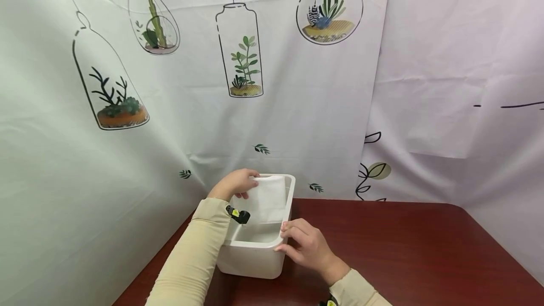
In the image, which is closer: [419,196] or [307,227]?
[307,227]

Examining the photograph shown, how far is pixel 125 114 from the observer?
44.5 centimetres

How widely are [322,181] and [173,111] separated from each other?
1.979ft

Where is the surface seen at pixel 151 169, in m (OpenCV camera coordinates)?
(-0.357, 0.052, 0.561)

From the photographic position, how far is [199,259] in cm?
35.8

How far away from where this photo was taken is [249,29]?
53.6 centimetres

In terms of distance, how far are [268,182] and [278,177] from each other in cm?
3.6

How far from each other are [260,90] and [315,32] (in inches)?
9.01

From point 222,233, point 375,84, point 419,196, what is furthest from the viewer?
point 419,196

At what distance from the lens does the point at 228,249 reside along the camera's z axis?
44.0 centimetres

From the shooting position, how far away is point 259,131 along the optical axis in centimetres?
70.1

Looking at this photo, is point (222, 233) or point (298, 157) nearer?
point (222, 233)

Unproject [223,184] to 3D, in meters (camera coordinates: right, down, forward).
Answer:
(-0.130, 0.085, 0.479)

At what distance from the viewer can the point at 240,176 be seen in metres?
0.514

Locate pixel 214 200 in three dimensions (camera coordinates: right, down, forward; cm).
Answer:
(-13.4, 11.3, 42.6)

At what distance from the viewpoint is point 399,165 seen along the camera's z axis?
0.676 meters

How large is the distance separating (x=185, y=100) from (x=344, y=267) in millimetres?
677

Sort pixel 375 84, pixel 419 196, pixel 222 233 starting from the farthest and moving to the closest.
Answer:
pixel 419 196, pixel 375 84, pixel 222 233

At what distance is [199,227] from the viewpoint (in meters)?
0.386

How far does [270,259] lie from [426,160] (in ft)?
1.909

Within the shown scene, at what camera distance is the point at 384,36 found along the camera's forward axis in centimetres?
51.3

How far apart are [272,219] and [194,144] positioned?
417 millimetres
